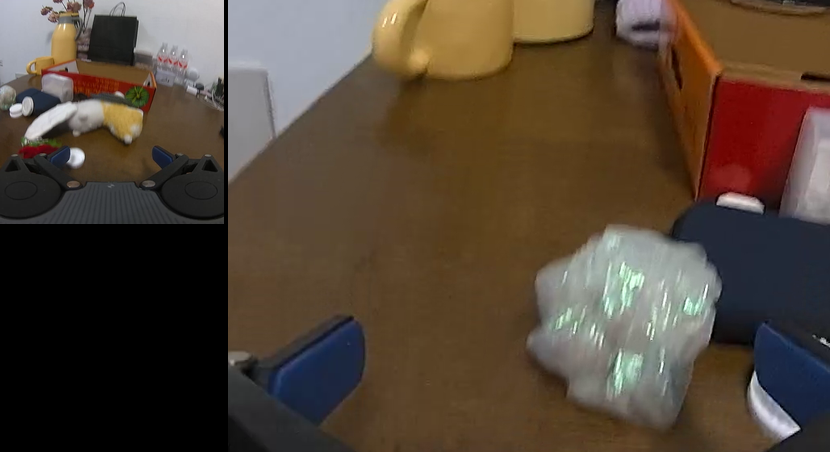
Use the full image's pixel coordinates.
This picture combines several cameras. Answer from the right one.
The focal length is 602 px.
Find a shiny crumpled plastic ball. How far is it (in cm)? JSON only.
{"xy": [626, 323], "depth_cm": 16.9}
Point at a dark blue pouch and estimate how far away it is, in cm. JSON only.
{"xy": [819, 269], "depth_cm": 21.8}
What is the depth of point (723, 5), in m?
0.47
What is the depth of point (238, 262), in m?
0.25
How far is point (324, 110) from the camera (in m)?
0.39
